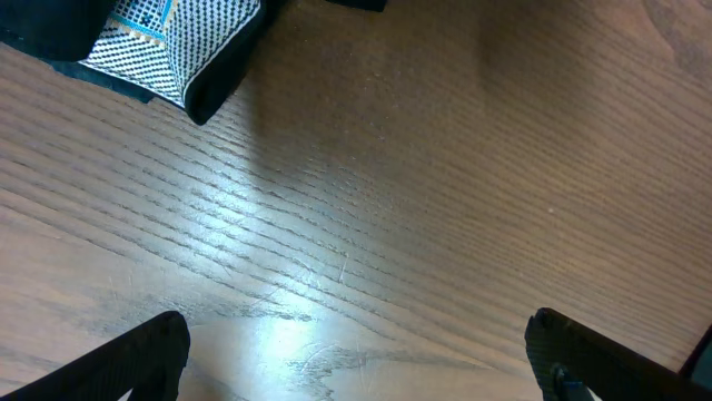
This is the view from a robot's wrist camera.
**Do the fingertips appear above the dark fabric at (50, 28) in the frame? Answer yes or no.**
No

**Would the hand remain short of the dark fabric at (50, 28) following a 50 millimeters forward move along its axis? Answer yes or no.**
No

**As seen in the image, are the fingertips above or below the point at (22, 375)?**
Above

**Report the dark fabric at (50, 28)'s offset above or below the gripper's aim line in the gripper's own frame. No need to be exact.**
3 inches up

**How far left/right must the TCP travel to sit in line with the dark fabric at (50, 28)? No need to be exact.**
3 inches left

